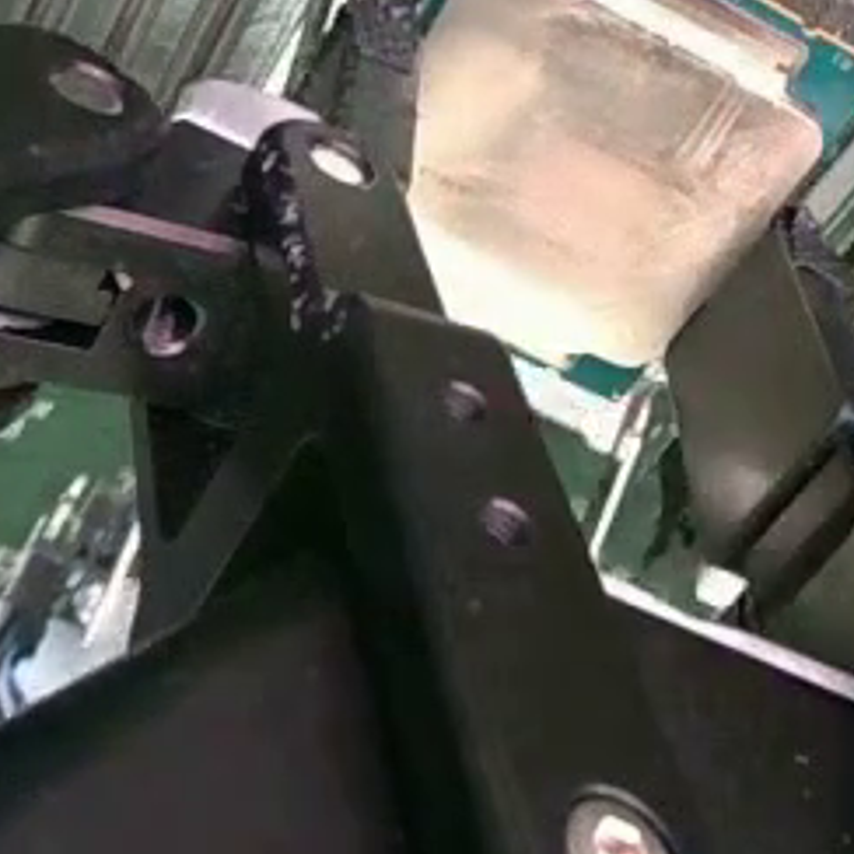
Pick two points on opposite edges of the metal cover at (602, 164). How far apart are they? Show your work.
Real size ~ 4.0 cm
Opposite edges: (422, 72), (749, 239)
Size in the image = sqrt((749 - 422)**2 + (239 - 72)**2) = 367 px
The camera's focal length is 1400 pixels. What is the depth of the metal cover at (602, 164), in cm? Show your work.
Depth = focal length * real size / size in the image = 1400 * 4.0 / 367 = 15.3 cm
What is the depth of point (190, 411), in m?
0.108
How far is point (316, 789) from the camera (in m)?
0.066
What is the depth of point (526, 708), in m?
0.067
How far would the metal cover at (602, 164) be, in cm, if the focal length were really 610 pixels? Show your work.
Depth = focal length * real size / size in the image = 610 * 4.0 / 367 = 6.6 cm
